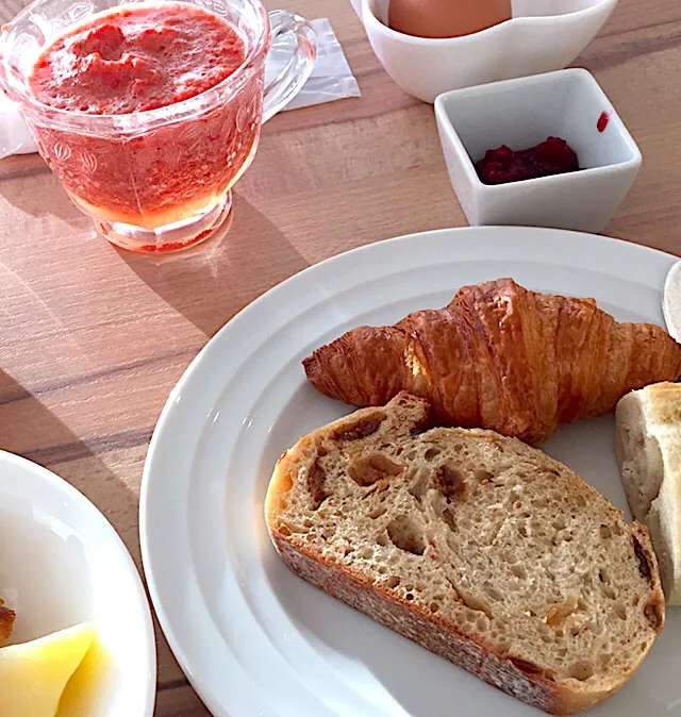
Q: What's the additional depth of the red jam @ (x=527, y=162) compared with the breakfast bread @ (x=472, y=552) in m? Return JSON.
A: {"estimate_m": 0.09}
Q: How far from the camera would you say the glass handle is in m? Return JSON.
A: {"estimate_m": 0.52}
Q: The small white dish @ (x=529, y=129) is it farther from camera than the spot at (x=252, y=539)? Return JSON.
A: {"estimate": true}
Q: depth from camera for the spot at (x=547, y=273)
Report lengths in m. Return JSON.
A: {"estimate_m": 0.50}
Q: What's the depth to the spot at (x=279, y=360) in m? Return JSON.
A: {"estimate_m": 0.48}
Q: Any idea how far the red jam @ (x=527, y=162) is from the small white dish @ (x=529, y=129) in m? Return JSON.
A: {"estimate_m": 0.02}
